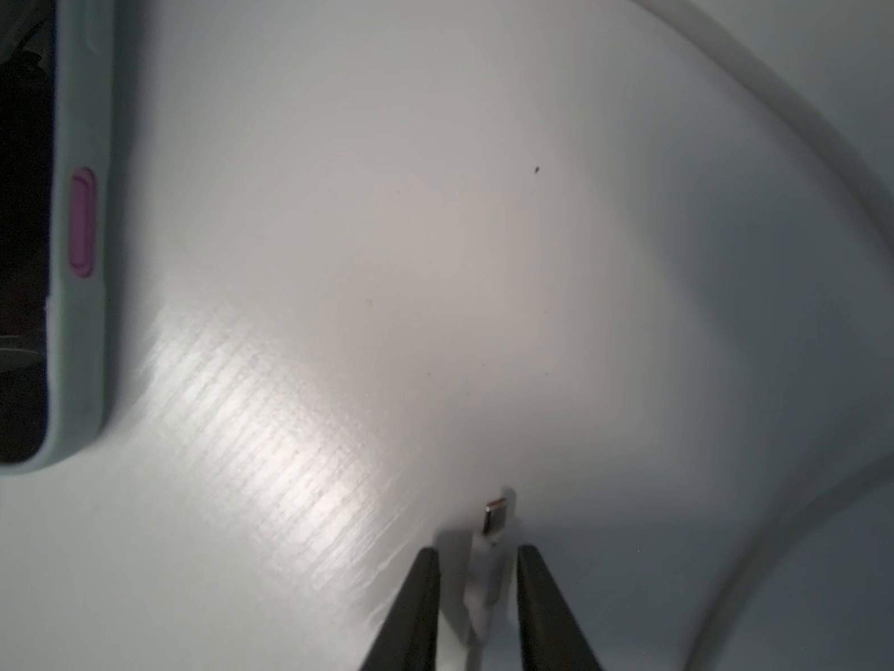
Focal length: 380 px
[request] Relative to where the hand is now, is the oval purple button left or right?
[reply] left
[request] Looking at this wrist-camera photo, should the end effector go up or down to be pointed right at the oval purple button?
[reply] up
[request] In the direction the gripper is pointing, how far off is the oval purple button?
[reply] 0.023 meters
